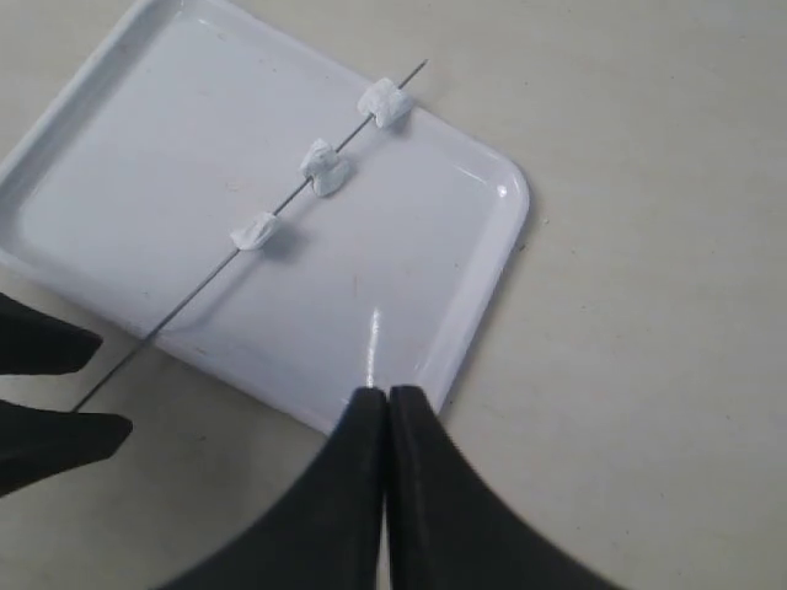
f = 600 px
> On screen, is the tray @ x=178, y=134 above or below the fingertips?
above
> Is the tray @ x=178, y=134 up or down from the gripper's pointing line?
up
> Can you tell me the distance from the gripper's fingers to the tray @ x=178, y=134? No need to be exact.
28 cm
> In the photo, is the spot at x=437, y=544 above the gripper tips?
no
